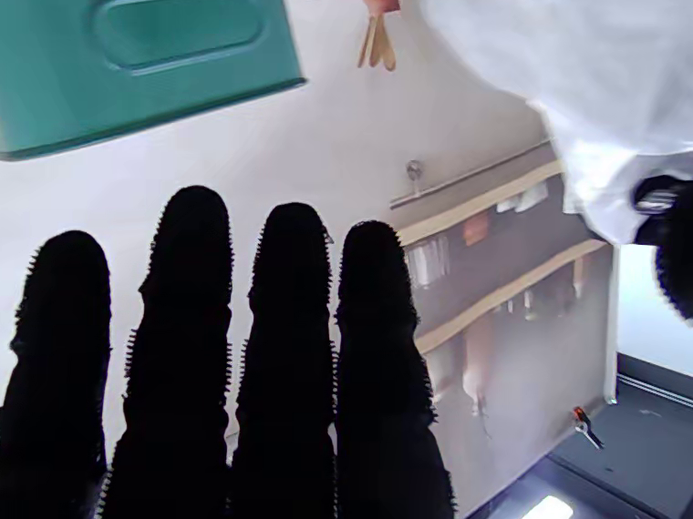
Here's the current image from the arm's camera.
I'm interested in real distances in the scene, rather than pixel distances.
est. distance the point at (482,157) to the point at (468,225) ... 117 millimetres
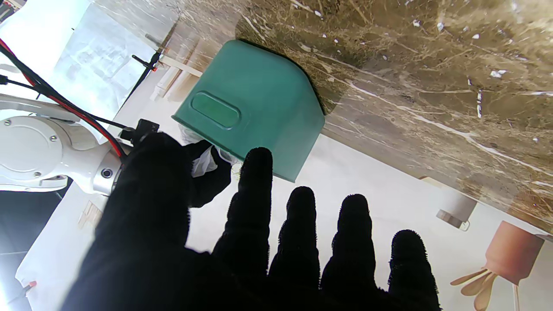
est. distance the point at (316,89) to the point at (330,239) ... 386 millimetres
